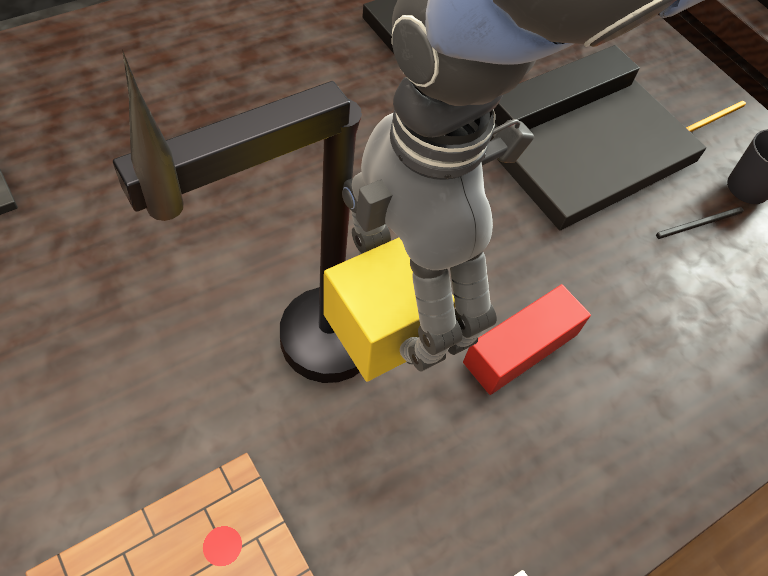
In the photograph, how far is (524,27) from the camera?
289mm

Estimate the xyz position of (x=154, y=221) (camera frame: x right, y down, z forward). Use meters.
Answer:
(-0.283, -0.082, 0.879)

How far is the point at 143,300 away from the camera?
820mm

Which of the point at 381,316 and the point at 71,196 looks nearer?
the point at 381,316

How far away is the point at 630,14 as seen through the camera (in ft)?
0.866

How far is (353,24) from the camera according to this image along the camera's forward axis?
43.46 inches

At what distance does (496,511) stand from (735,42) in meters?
0.922

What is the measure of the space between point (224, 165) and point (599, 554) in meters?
0.536

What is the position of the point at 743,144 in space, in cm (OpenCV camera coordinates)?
(52.7, -21.0, 104.5)

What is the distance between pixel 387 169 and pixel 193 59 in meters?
0.700

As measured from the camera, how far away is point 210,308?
823 millimetres

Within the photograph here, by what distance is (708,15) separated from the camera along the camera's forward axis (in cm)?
121.7

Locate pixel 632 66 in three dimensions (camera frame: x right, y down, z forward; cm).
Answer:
(35.4, -31.6, 101.5)

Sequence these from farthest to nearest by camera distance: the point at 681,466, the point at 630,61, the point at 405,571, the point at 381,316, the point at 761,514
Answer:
the point at 761,514 > the point at 630,61 > the point at 681,466 > the point at 405,571 > the point at 381,316

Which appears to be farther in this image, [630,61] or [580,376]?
[630,61]

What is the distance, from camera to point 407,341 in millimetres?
566

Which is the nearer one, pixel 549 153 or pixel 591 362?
pixel 591 362

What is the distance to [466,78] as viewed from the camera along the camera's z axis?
1.127 ft

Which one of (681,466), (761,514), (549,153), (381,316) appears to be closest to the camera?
(381,316)

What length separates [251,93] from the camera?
100.7 centimetres

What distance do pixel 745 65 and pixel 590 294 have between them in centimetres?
67.7

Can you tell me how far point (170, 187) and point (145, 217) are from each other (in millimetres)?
466

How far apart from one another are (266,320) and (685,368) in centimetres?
49.4
